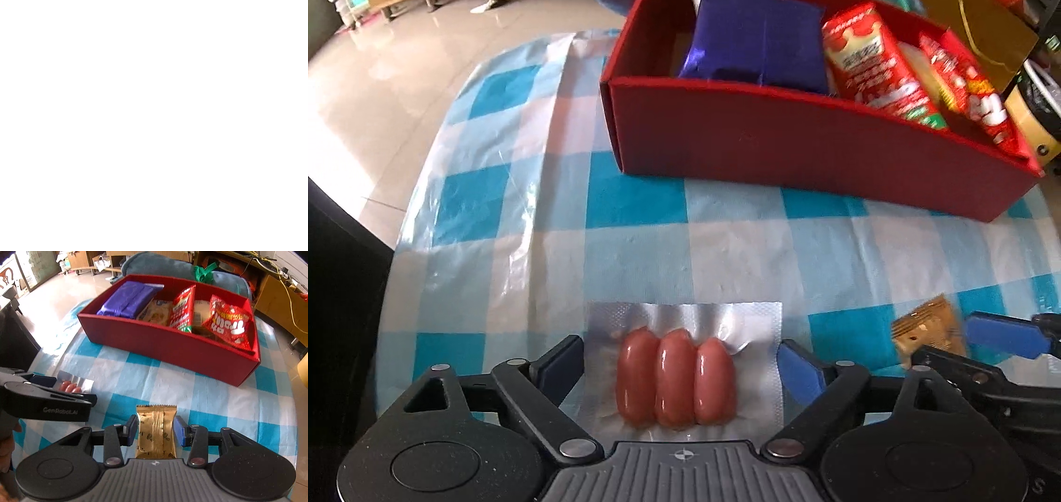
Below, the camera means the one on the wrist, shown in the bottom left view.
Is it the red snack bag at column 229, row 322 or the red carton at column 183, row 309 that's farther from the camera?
red carton
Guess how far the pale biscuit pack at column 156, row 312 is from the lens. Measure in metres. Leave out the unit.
0.233
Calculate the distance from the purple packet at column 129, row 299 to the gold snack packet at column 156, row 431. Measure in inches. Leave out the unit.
7.6
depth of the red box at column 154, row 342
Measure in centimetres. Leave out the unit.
19.1
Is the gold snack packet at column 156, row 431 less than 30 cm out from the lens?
Yes.
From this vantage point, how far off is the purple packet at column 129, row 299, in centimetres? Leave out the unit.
19.4
